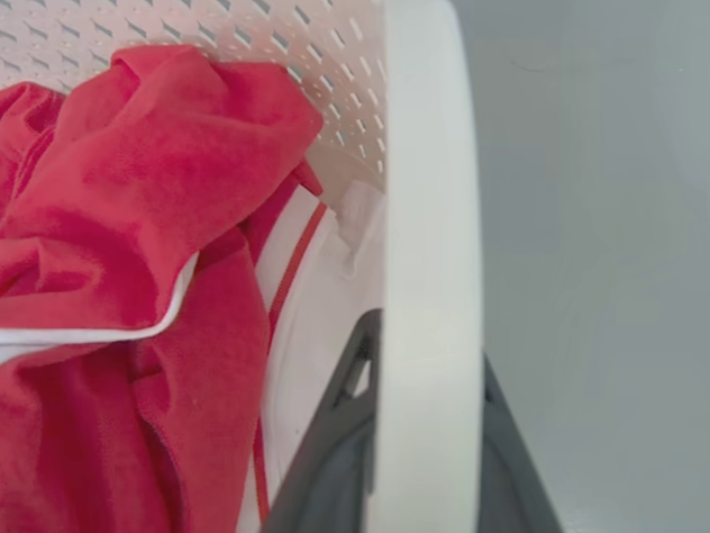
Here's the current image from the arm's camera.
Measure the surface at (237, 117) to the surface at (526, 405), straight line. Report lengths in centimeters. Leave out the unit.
14.5

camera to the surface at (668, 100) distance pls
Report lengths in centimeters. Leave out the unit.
20.2

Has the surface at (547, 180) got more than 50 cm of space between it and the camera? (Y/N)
N

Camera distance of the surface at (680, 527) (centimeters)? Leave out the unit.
19.3

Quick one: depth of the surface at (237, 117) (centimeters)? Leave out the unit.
14.9

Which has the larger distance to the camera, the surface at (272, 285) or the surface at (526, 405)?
surface at (526, 405)

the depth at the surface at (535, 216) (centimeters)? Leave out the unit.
21.1

